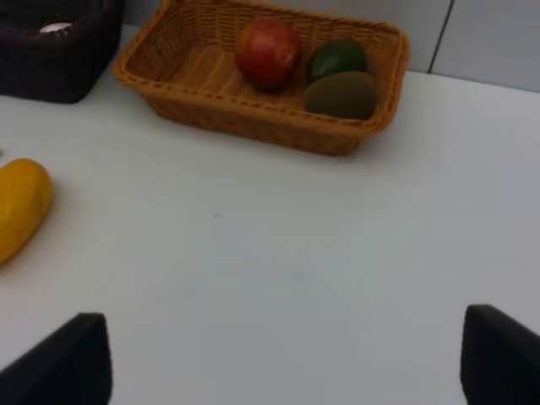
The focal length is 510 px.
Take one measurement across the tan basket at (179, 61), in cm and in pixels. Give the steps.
Actual size ≈ 29.7 cm
Edge pixels: (123, 51), (399, 96)
Size in pixels = √((399 - 123)² + (96 - 51)²) = 280 px
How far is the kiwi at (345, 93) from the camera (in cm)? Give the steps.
Actual size ≈ 7.4 cm
Edge pixels: (306, 90), (377, 97)
Size in pixels = √((377 - 306)² + (97 - 90)²) = 71 px
Depth = focal length × actual size / size in pixels = 510 × 7.4 / 71 = 53.2 cm
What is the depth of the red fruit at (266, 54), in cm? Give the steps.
Actual size ≈ 7.3 cm
Edge pixels: (252, 83), (282, 23)
Size in pixels = √((282 - 252)² + (83 - 23)²) = 67 px
Depth = focal length × actual size / size in pixels = 510 × 7.3 / 67 = 55.6 cm
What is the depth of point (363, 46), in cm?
62.3
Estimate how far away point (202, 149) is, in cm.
56.7
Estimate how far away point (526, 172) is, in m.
0.553
